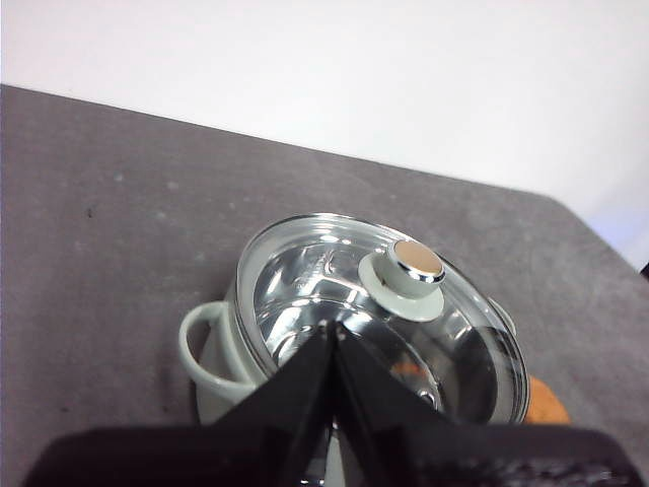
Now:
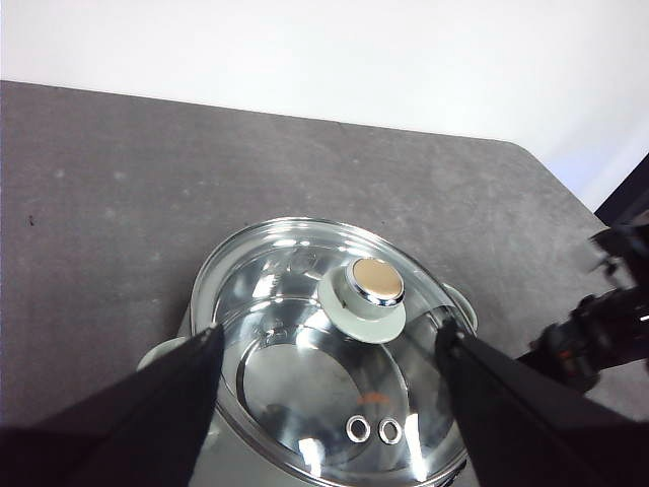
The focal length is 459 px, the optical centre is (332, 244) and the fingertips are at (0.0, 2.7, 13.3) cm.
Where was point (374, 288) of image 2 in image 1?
[415, 265]
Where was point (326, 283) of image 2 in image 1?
[366, 266]
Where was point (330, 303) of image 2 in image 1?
[370, 281]
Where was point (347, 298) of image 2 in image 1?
[387, 275]
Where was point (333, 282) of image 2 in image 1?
[373, 263]
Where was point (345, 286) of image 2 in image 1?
[386, 262]
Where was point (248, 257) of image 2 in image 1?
[291, 246]
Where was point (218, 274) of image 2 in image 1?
[263, 256]
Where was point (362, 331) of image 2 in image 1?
[401, 307]
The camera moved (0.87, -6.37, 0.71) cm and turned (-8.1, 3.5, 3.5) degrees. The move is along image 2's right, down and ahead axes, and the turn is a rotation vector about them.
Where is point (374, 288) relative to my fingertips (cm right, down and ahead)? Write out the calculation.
In image 1: (415, 265)
Lens distortion: small
Without the rotation = (415, 265) rotated by (8.1, -3.5, -3.5) degrees = (386, 196)
Parallax in y = 196 - 288 = -92 px
Pixels from centre = 196 - 244 = -48 px
Depth = (focal length × move down - pixels from centre × move ahead) / parallax = (459 × (-6.37) - (-48) × 0.71) / (-92) = (-2923.83 - (-34.08)) / (-92) = -2889.75 / (-92) = 31.4 cm
Right of the camera = (x - centre x) × depth / focal length = (374 - 332) × 31.4 / 459 = 2.9 cm
Down from the camera = (y - centre y) × depth / focal length = (288 - 244) × 31.4 / 459 = 3.0 cm
Offset = (right, down, depth) - fingertips = (2.9, 3.0, 31.4) - (0.0, 2.7, 13.3) = (2.9, 0.3, 18.1) cm
Between the fingers? no
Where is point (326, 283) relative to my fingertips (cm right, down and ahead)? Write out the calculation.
In image 1: (366, 266)
Lens distortion: small
Without the rotation = (366, 266) rotated by (8.1, -3.5, -3.5) degrees = (337, 200)
Parallax in y = 200 - 283 = -83 px
Pixels from centre = 200 - 244 = -44 px
Depth = (focal length × move down - pixels from centre × move ahead) / parallax = (459 × (-6.37) - (-44) × 0.71) / (-83) = (-2923.83 - (-31.24)) / (-83) = -2892.59 / (-83) = 34.9 cm
Right of the camera = (x - centre x) × depth / focal length = (326 - 332) × 34.9 / 459 = -0.5 cm
Down from the camera = (y - centre y) × depth / focal length = (283 - 244) × 34.9 / 459 = 3.0 cm
Offset = (right, down, depth) - fingertips = (-0.5, 3.0, 34.9) - (0.0, 2.7, 13.3) = (-0.5, 0.3, 21.6) cm
Between the fingers? no
